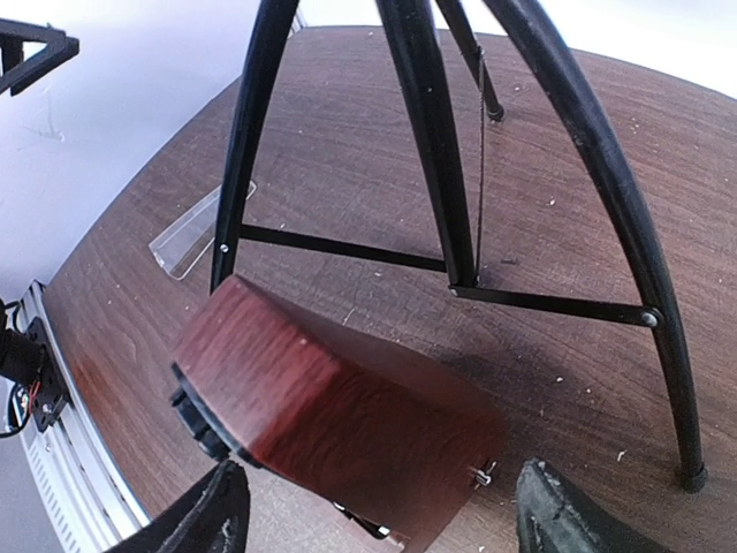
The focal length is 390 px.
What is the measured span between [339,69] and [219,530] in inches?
22.82

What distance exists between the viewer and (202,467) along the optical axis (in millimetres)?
264

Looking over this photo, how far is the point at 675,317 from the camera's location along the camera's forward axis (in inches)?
4.38

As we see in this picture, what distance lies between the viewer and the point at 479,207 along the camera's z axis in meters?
0.322

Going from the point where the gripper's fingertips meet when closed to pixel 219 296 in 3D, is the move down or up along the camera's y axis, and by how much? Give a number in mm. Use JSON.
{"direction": "up", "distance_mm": 49}

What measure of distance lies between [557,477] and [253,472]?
0.795ft

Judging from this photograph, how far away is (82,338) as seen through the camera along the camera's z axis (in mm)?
386

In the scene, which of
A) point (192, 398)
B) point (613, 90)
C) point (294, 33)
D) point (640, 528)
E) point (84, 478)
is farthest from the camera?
point (294, 33)

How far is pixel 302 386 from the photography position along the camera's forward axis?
6.7 cm

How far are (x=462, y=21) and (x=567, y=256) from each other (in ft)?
0.610

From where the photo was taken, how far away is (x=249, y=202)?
0.413 m

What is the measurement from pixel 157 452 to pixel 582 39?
0.687 m

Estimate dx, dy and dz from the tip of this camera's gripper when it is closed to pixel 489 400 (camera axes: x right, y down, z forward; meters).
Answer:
(0.074, 0.028, 0.147)

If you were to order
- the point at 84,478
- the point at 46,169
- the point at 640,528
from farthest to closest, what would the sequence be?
1. the point at 46,169
2. the point at 84,478
3. the point at 640,528

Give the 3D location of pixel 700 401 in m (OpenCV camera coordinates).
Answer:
(0.220, 0.086, 0.189)

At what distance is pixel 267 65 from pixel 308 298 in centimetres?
22.1

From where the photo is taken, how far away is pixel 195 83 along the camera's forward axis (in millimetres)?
604

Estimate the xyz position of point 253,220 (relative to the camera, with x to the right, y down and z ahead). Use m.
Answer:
(-0.126, -0.056, 0.394)

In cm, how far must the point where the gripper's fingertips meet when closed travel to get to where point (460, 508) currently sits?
14.5

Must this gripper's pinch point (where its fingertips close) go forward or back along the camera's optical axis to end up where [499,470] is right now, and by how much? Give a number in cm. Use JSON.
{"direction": "forward", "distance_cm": 12.1}

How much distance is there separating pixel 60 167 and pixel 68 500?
484 mm

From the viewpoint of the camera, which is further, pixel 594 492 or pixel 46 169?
pixel 46 169

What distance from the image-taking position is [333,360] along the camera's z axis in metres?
0.070

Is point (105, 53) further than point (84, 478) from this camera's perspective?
Yes

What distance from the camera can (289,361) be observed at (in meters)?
0.070

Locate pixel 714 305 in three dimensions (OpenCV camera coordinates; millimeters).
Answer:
(257, 24, 216)

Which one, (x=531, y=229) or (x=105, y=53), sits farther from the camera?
(x=105, y=53)
